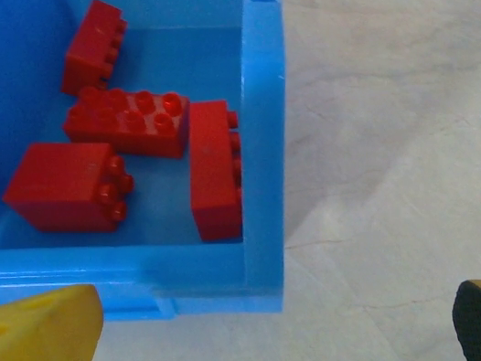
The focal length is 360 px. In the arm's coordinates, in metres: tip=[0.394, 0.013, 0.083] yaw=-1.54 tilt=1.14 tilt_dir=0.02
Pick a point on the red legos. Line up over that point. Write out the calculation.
Red legos: pixel (123, 121)
Spot straight below the gripper: (276, 359)
Gap right in the picture: about -0.083 m
Gap up in the picture: about 0.111 m
Picture right, in the arm's axes = (cos(yaw), sin(yaw)) = (cos(-1.54), sin(-1.54)) = (0.031, -1.000)
Picture up, in the arm's axes = (-sin(yaw), cos(yaw)) = (1.000, 0.031)
Move = gap right * picture right + gap up * picture up = -0.083 * (0.031, -1.000) + 0.111 * (1.000, 0.031) = (0.108, 0.086) m
New position = tip + move = (0.394, 0.013) + (0.108, 0.086) = (0.502, 0.099) m
Length of the move = sqrt(0.108^2 + 0.086^2) = 0.138 m
Already lined up (within 0.02 m)? 0.138 >= 0.02, so no
